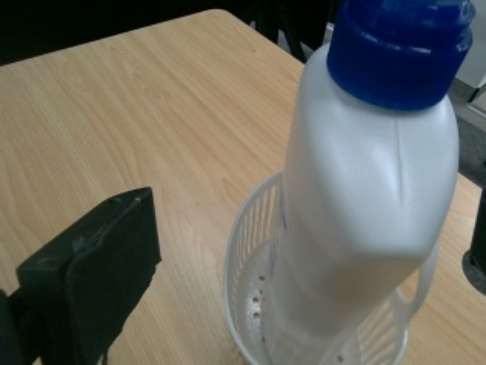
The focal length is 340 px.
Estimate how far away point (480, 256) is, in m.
0.082
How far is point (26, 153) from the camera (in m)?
0.338
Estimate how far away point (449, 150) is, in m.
0.092
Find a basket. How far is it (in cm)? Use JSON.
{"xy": [376, 345], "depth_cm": 18.6}
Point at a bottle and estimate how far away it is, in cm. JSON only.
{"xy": [369, 173], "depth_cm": 8.7}
